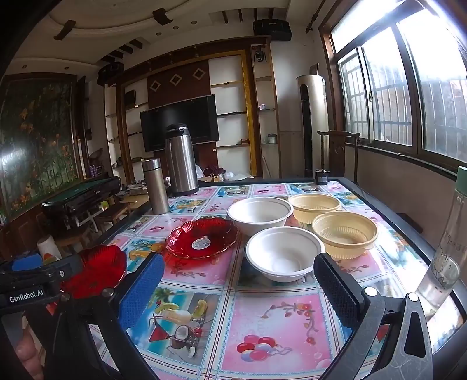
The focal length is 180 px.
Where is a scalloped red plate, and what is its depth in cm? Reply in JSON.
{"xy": [203, 238], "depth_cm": 40.8}
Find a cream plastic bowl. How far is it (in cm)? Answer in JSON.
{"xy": [346, 232], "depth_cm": 35.1}
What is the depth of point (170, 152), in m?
0.692
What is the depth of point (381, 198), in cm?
116.5
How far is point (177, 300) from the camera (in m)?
0.238
